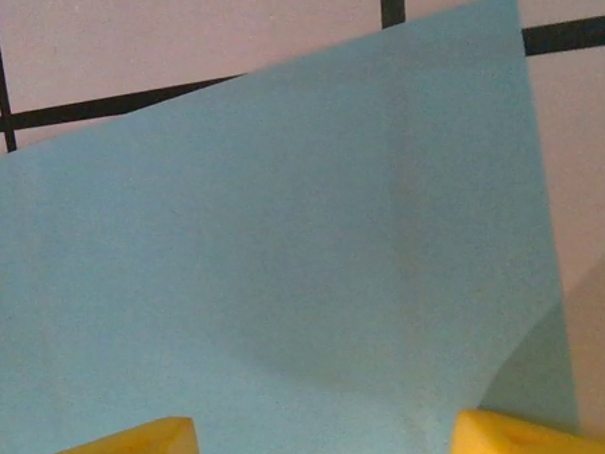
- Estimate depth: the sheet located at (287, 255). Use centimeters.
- 10.1 cm from the camera.
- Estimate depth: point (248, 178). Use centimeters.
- 10.2 cm from the camera.
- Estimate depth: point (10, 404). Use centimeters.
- 15.2 cm from the camera.
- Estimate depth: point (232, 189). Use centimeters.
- 10.5 cm from the camera.
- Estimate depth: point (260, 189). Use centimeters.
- 10.1 cm from the camera.
